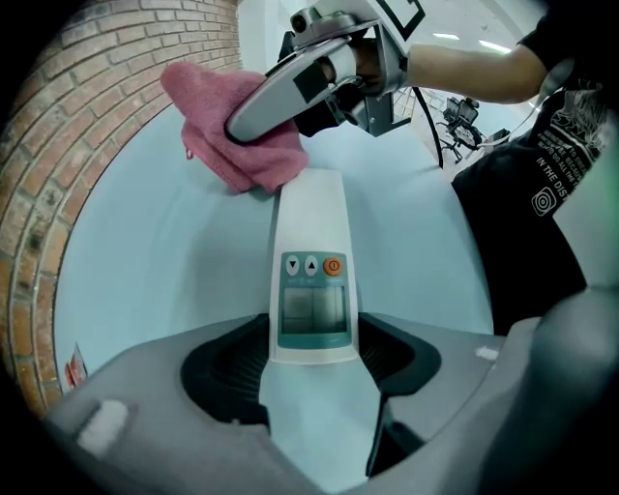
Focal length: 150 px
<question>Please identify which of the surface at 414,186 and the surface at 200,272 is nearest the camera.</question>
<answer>surface at 200,272</answer>
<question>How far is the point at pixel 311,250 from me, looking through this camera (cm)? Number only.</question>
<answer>10.6</answer>
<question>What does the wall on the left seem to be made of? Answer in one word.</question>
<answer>Brick</answer>
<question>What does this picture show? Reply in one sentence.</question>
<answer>A gripper's jaws hold a white handheld device with a small screen over a pale blue table, while a second gripper, with a person's arm at it, holds a pink cloth against the device beside a brick wall.</answer>
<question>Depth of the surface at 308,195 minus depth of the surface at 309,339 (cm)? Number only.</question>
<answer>5.0</answer>
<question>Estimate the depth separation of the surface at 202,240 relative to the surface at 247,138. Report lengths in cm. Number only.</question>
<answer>2.6</answer>
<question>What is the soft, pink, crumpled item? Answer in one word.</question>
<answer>Cloth</answer>
